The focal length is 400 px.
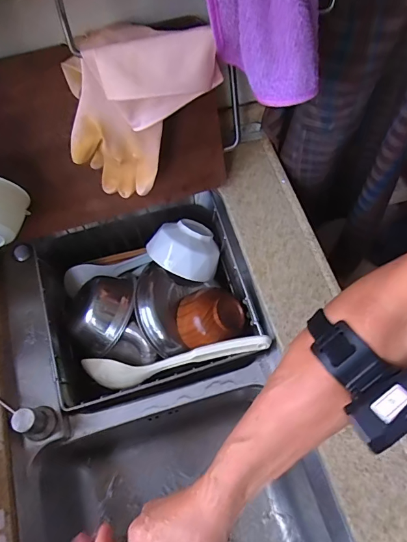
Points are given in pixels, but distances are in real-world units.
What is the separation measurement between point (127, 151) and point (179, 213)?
0.651 ft

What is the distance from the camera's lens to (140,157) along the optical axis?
1.712ft

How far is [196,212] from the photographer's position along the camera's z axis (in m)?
0.695

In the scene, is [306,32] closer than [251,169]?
Yes

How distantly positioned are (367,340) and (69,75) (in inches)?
17.97

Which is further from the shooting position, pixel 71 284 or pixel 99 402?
pixel 71 284

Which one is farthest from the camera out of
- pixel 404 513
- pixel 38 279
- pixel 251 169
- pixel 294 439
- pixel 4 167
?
pixel 251 169

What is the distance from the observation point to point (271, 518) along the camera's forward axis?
0.658m

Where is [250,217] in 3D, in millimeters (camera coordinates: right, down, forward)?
(75, -86, 646)

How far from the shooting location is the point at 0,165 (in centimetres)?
54.1

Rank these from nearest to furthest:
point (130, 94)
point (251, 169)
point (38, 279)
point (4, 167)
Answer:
1. point (130, 94)
2. point (4, 167)
3. point (38, 279)
4. point (251, 169)

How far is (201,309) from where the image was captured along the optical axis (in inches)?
23.74

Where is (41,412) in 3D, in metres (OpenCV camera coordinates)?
(-0.212, 0.186, 0.531)

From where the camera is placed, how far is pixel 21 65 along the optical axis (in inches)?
19.05

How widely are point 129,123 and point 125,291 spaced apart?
10.79 inches

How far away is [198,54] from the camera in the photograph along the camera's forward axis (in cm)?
40.2

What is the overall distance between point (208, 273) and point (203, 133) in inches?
8.49

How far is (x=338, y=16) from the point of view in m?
0.480

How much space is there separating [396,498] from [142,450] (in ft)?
1.283

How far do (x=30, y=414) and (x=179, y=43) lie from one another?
0.452 metres

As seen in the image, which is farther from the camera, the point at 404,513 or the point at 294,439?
the point at 404,513

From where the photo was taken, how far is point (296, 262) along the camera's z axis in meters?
0.614

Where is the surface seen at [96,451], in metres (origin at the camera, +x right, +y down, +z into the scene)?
(-0.174, 0.295, 0.659)
